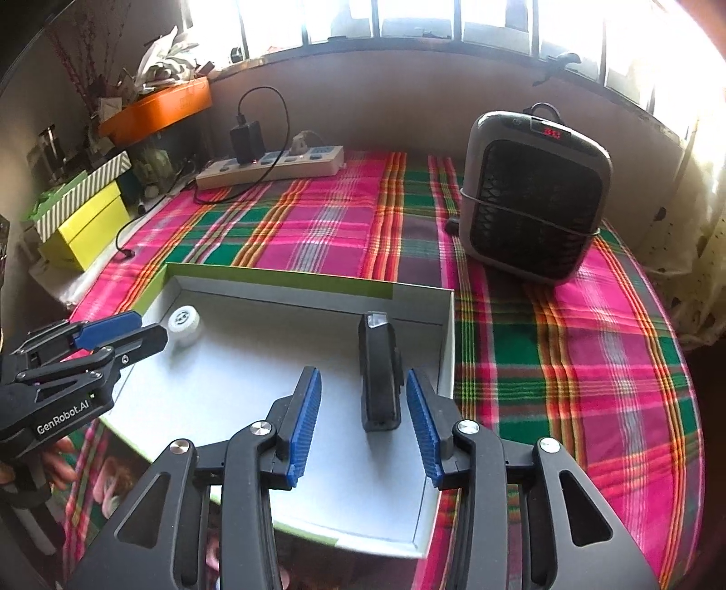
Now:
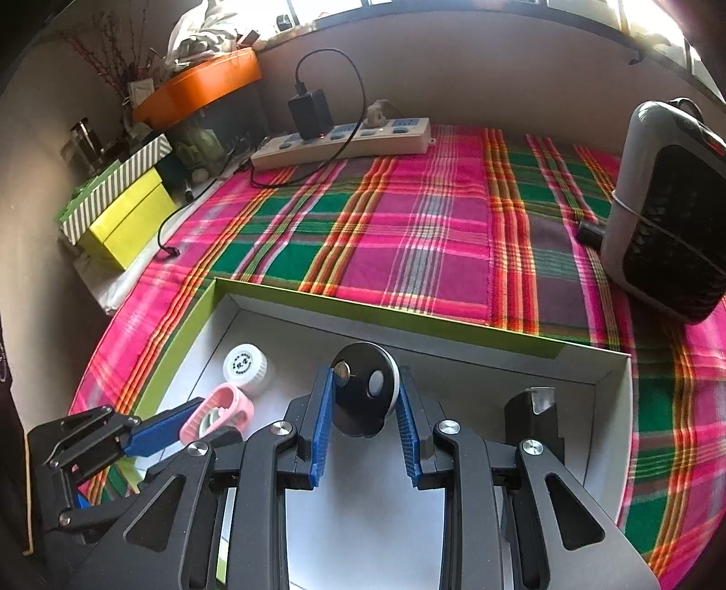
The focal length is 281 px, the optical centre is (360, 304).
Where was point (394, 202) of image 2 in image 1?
[301, 213]
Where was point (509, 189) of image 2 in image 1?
[395, 199]
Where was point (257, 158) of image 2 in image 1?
[201, 178]
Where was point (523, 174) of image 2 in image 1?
[412, 187]
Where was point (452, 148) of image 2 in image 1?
[358, 170]
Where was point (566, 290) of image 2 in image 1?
[424, 265]
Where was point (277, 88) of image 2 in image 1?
[223, 117]
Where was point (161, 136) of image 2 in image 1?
[124, 153]
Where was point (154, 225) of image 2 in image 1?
[112, 233]
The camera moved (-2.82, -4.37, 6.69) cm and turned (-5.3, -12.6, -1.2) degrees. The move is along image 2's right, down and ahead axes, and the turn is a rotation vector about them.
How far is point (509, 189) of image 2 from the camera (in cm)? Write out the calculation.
Same point in image 1: (395, 199)
Lens distortion: too large to triangulate
Estimated depth: about 21.9 cm
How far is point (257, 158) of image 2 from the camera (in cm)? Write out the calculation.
Same point in image 1: (201, 178)
Lens distortion: too large to triangulate
Estimated depth: about 35.3 cm
